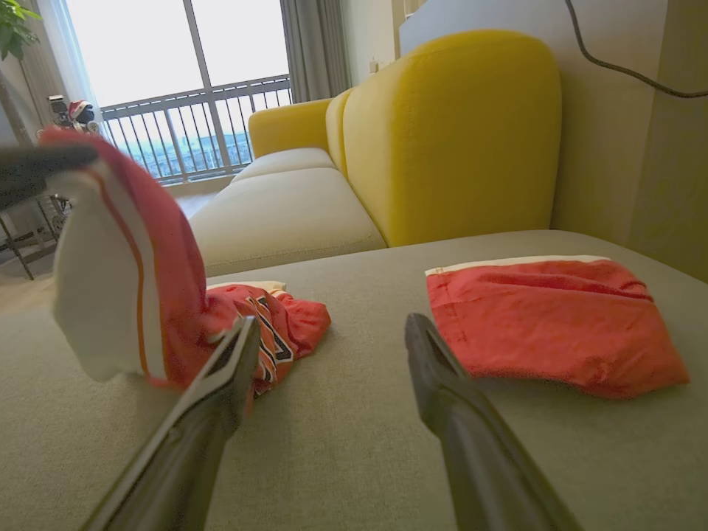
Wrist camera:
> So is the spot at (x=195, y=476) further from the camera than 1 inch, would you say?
yes
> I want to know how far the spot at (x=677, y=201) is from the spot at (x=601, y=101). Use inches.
about 7.5 inches
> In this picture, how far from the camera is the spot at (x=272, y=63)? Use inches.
about 146.7 inches
